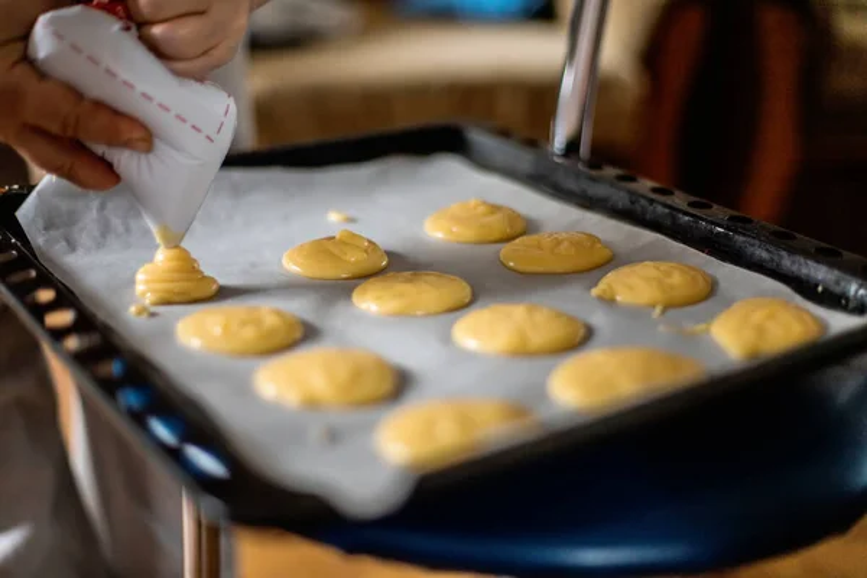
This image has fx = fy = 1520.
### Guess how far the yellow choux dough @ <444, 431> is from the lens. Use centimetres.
56.7 centimetres

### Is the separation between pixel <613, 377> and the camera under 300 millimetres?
no

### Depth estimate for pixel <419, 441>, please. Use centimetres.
55.6 centimetres

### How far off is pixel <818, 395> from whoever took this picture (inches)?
24.7 inches

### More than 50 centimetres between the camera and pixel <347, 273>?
yes

